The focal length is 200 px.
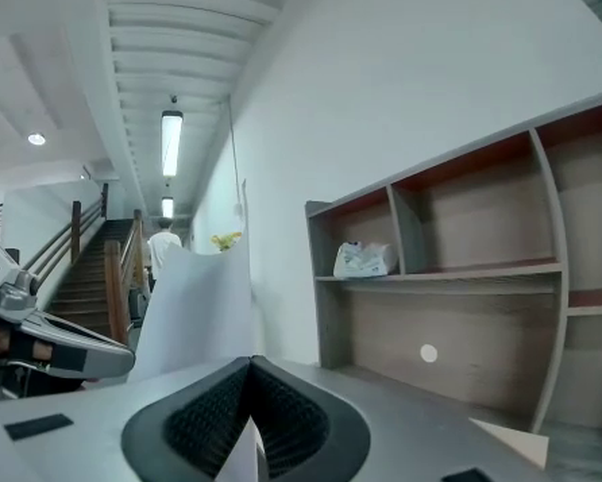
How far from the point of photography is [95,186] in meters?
3.380

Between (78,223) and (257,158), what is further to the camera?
(78,223)

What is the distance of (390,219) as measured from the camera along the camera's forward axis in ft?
1.990

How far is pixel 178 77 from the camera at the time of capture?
142.5 cm

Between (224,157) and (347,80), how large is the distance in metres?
1.634

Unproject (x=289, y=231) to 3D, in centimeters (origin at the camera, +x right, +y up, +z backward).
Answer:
(-5.8, 5.0, -106.6)

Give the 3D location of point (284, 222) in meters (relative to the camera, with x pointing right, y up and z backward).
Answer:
(-0.089, 0.103, -1.104)

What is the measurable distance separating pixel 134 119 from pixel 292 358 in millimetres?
2815

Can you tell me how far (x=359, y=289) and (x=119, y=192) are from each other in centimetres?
565.2

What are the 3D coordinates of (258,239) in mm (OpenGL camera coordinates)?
(-288, 11, -1373)

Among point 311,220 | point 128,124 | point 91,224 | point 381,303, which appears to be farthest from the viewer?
point 91,224

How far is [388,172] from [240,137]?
141.1cm

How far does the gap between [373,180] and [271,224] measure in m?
0.693

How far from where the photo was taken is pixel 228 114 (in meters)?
1.823

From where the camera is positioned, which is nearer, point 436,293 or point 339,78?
point 436,293

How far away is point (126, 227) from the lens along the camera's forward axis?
3545mm

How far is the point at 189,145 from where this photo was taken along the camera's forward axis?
2.414 m

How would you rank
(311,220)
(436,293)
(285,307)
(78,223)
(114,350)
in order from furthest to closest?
(78,223) → (285,307) → (311,220) → (436,293) → (114,350)

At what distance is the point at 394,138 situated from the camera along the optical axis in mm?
584

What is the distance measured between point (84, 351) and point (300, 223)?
936 millimetres

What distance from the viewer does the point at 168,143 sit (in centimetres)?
177.4

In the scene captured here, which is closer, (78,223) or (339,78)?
(339,78)

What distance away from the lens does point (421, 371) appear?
1.623 feet
